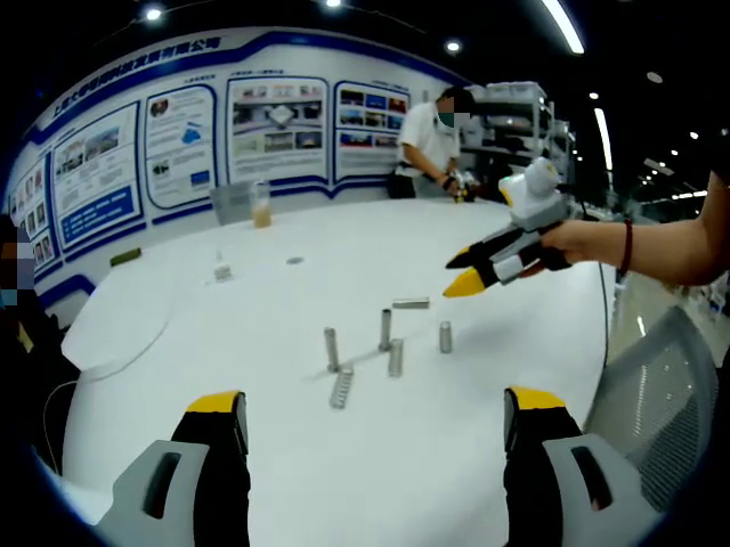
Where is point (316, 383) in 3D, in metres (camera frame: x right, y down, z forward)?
(-0.061, 0.116, 0.247)

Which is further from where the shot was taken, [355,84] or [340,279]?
[355,84]

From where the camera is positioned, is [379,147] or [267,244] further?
[379,147]

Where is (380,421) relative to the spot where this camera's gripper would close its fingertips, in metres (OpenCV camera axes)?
(0.006, 0.080, 0.092)

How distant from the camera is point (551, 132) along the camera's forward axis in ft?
6.207

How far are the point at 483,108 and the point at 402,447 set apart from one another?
3.071 meters

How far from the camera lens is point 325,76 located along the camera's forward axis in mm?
1694

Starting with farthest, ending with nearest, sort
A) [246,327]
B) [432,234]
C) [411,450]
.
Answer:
[432,234], [246,327], [411,450]

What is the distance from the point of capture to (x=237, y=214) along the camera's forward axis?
4.982 feet

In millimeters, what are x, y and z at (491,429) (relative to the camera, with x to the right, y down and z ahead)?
(120, 150, 186)

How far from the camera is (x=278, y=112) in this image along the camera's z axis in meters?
1.660

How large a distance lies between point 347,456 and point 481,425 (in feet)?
0.440

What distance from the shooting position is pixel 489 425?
190 millimetres

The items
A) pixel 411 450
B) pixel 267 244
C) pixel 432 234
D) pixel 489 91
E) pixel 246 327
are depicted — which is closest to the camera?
pixel 411 450

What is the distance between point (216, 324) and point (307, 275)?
8.37 inches

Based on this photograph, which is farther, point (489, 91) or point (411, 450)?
point (489, 91)

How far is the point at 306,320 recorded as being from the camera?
35.0 cm

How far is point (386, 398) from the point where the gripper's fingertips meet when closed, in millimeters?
135

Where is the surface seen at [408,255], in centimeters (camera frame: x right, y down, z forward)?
(9.2, -5.7, 58.3)

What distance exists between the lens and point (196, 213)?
165.5 cm

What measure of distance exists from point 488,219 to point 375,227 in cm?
60.0

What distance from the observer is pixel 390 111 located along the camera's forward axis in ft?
7.305

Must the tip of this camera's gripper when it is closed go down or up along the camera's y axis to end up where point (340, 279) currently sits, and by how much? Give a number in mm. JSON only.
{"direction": "up", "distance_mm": 58}

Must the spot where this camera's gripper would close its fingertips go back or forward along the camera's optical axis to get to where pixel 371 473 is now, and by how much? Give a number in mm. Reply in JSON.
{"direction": "forward", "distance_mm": 41}

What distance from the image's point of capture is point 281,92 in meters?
1.573

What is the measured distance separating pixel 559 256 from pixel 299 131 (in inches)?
89.74

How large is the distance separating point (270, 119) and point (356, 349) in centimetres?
219.5
